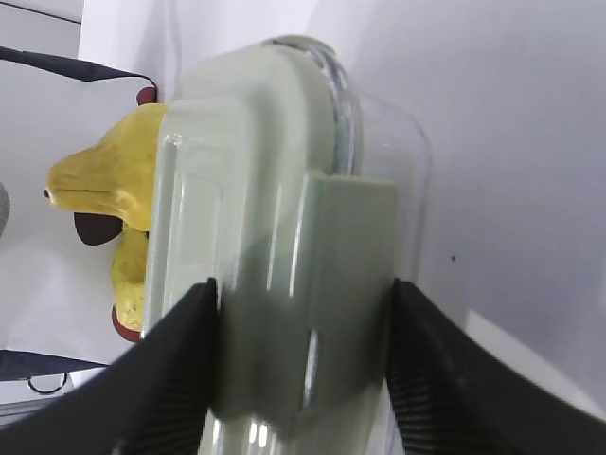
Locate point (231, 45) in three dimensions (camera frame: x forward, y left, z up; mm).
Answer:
(283, 45, 99)

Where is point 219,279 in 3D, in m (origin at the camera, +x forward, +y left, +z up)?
(0.126, 0.023, -0.019)

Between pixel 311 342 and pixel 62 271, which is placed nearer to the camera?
pixel 311 342

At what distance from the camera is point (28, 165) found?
1.030 feet

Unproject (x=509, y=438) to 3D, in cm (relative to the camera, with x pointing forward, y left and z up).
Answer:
(5.8, -2.5, -2.8)

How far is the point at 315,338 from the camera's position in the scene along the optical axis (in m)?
0.10

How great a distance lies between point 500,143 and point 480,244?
29 mm

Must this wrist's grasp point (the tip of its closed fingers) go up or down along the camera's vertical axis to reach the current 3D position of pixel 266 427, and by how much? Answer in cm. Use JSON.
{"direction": "down", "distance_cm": 2.5}

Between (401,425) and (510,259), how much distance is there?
54mm

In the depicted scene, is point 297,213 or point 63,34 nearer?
point 297,213

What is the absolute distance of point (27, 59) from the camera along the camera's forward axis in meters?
0.36

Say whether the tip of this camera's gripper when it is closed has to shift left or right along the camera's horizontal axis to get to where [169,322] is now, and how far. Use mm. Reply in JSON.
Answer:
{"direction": "left", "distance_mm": 26}

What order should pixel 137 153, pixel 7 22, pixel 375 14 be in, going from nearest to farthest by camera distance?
pixel 375 14, pixel 137 153, pixel 7 22

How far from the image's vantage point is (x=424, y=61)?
15.6 cm

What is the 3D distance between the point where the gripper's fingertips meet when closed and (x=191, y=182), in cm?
5.7

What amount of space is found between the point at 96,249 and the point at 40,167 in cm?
6.9

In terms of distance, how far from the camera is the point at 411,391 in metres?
0.09

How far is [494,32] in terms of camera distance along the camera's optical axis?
135 millimetres

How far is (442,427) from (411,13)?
0.14 m

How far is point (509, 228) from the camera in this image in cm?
12.7

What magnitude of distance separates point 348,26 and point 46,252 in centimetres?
26.1

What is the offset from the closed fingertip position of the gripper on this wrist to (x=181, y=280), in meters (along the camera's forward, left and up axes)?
(0.033, 0.040, 0.002)

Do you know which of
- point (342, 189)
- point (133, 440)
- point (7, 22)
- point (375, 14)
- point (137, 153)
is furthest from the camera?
point (7, 22)

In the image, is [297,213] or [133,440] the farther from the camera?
[297,213]

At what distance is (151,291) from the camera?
168mm

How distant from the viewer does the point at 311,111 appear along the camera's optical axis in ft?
0.35

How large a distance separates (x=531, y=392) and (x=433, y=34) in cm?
11.9
